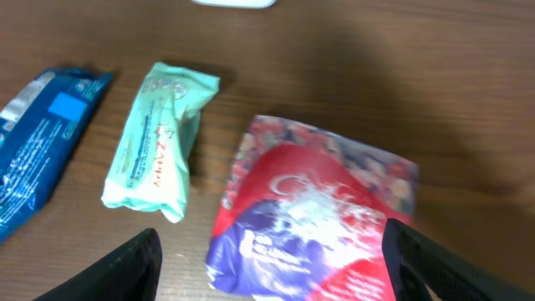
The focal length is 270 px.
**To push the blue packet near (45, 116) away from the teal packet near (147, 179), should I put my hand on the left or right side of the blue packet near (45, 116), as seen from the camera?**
right

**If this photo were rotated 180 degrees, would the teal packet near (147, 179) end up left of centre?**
no

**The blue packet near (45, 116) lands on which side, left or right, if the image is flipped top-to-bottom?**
left

